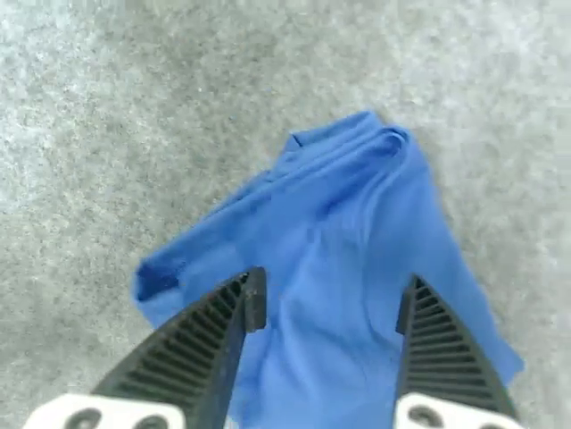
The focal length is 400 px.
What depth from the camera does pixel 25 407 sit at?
0.211 meters

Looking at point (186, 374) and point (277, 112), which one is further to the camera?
point (277, 112)

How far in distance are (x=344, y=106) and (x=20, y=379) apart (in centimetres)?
21.8

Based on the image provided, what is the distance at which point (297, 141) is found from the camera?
7.58 inches

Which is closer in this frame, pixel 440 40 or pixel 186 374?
pixel 186 374

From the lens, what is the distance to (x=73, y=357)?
0.210 metres

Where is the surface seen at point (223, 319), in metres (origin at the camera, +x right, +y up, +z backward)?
(-0.019, -0.027, -0.106)

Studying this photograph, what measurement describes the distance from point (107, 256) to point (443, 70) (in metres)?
0.193

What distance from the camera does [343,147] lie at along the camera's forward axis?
189mm

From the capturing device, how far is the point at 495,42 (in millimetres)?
203

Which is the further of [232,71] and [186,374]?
[232,71]

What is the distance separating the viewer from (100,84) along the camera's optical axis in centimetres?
18.7

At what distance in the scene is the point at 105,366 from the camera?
21.3cm

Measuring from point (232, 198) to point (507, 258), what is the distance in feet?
0.507

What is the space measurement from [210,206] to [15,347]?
0.123m

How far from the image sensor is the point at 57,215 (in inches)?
7.72

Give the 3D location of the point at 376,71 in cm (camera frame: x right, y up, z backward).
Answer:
(4.0, 7.1, -19.9)

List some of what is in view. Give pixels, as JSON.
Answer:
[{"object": "blue shirt", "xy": [347, 223]}]
